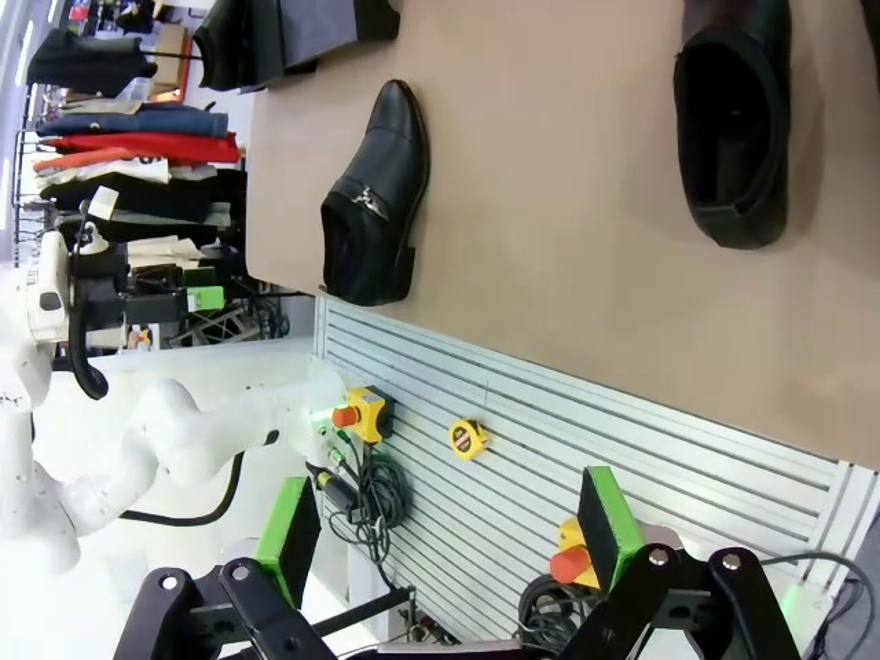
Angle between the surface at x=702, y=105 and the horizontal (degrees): 80°
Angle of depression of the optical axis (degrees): 42°
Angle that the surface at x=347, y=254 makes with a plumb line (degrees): 85°
